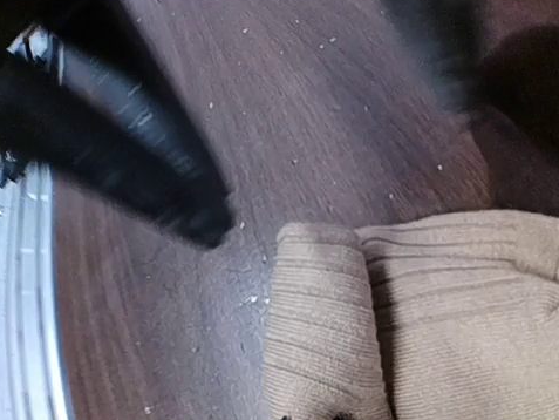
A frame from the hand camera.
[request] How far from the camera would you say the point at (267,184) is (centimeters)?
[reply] About 14.6 cm from the camera.
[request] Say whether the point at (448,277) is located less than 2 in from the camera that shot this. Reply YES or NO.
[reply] NO
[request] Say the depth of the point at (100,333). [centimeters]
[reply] That's 16.6 cm.
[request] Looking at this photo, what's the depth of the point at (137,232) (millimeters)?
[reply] Its depth is about 176 mm.
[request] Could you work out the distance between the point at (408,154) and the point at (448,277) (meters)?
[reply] Around 0.044 m, point to point.
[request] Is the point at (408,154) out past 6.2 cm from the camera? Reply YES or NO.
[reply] YES
